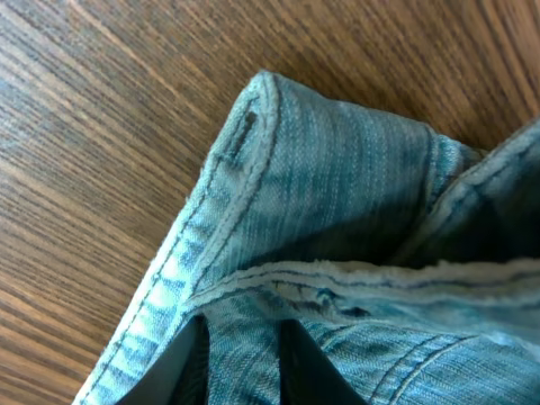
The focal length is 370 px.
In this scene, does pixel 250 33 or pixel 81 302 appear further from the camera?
pixel 81 302

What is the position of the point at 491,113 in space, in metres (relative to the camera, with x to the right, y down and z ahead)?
(0.053, -0.021, 0.090)

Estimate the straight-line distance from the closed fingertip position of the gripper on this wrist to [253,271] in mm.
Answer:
18

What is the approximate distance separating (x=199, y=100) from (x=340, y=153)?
0.105ft

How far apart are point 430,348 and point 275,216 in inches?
2.91

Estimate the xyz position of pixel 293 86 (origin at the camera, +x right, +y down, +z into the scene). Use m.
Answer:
(0.005, -0.024, 0.075)

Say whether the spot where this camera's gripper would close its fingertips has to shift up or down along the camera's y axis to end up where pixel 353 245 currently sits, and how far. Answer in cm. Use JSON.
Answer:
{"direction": "up", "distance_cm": 2.3}

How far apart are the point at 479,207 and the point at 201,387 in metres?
0.080

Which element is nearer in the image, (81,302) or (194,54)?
(194,54)

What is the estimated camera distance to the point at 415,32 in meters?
0.078

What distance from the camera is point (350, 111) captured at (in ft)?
0.262

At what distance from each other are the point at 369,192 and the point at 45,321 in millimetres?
91

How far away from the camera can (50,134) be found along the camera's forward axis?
0.238 ft

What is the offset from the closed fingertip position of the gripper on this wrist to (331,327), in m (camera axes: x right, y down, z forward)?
(0.024, 0.002, 0.010)

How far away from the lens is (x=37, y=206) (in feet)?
0.261

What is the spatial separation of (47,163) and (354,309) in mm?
82

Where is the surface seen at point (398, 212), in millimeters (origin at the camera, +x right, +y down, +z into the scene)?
(31, 2, 92)

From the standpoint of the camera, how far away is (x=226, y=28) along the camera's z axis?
7.0cm

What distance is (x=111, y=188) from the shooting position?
0.081 meters

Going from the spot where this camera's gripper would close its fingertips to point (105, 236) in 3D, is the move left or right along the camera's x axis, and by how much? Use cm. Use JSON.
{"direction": "left", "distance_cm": 3.3}

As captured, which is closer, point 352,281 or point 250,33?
point 250,33

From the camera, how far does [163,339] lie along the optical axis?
0.099 metres

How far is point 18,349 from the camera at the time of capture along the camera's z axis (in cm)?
9.8

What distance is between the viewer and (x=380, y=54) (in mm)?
78
